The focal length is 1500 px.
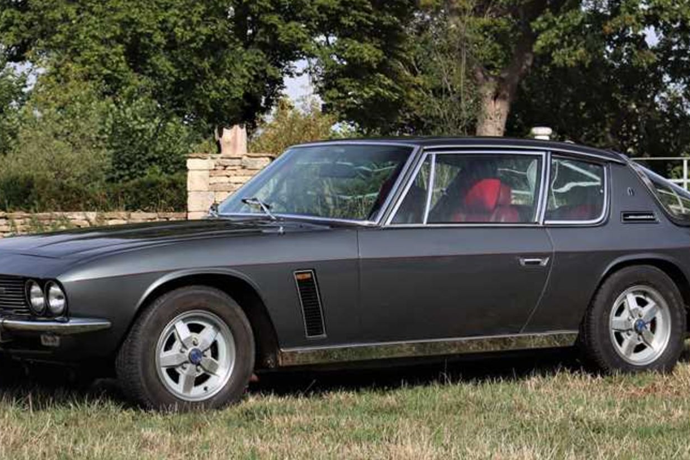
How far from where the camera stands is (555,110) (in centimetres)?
5173

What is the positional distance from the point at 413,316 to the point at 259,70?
110ft

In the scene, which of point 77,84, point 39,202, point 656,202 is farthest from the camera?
point 77,84

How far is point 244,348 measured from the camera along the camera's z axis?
810 cm

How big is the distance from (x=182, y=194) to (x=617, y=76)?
29.7 meters

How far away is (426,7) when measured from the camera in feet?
179

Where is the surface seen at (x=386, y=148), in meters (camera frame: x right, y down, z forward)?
(0.25, -0.50, 9.20)

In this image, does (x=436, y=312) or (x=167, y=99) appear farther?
(x=167, y=99)

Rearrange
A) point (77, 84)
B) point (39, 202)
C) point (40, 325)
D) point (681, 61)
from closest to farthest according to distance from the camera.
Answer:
point (40, 325) < point (39, 202) < point (77, 84) < point (681, 61)

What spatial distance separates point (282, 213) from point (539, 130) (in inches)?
458

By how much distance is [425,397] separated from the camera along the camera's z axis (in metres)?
8.54

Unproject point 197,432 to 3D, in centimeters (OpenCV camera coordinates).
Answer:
(-72, 98, 732)

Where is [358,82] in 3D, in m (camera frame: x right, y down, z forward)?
(0.39, -4.10, 41.74)

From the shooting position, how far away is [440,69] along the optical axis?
39.2 metres

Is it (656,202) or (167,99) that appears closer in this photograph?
(656,202)

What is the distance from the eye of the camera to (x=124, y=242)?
8201 millimetres

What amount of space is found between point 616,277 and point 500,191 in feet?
3.03

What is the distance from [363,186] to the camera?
8.90 meters

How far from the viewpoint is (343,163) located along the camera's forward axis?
9206 mm

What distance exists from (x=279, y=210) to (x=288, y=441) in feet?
7.78

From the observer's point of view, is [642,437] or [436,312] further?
[436,312]

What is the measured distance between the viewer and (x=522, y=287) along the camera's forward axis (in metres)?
9.01

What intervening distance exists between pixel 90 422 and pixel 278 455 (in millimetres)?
1400
